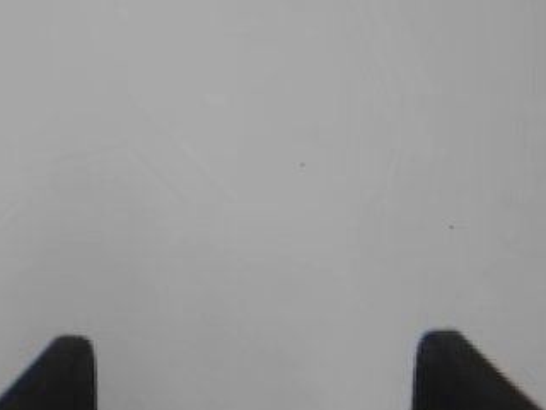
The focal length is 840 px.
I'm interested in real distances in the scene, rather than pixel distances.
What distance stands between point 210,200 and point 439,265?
117 millimetres

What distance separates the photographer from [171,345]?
0.377 m

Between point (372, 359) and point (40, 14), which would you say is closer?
point (372, 359)

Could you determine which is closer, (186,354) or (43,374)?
(43,374)

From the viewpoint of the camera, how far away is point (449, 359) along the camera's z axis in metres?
0.109

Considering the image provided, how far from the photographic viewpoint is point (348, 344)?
1.237 ft

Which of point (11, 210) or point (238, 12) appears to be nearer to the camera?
point (11, 210)

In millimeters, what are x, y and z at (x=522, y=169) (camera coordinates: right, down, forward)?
(128, -18, 437)

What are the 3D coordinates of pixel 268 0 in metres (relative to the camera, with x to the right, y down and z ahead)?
(-0.003, -0.130, 0.526)

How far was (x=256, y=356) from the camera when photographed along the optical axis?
0.374 meters

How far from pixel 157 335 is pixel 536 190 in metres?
0.201

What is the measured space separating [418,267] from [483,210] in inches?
1.90

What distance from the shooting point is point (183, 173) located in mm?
438

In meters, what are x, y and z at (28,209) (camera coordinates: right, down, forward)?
(-0.125, 0.002, 0.425)

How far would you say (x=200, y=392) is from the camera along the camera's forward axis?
1.193 feet

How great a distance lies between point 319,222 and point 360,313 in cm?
5.4

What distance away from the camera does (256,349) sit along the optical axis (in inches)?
14.79

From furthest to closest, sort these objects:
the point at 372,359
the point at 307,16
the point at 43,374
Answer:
1. the point at 307,16
2. the point at 372,359
3. the point at 43,374

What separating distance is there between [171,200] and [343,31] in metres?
0.161

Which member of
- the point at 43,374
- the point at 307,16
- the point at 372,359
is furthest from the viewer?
the point at 307,16

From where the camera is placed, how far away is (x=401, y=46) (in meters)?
0.497

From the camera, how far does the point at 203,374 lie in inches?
14.51
